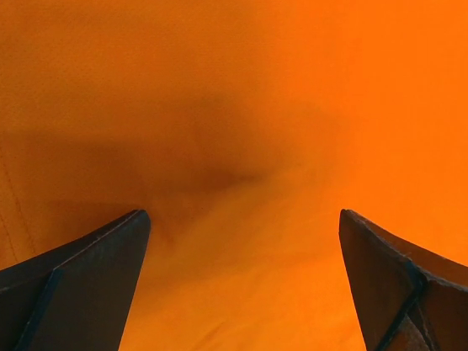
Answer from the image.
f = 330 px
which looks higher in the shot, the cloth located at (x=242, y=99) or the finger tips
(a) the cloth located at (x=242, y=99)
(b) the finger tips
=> (a) the cloth located at (x=242, y=99)
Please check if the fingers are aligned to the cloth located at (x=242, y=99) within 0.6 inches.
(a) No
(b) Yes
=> (a) No
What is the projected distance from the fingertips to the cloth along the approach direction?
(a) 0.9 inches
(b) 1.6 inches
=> (b) 1.6 inches
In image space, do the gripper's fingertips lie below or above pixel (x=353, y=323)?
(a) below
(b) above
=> (b) above
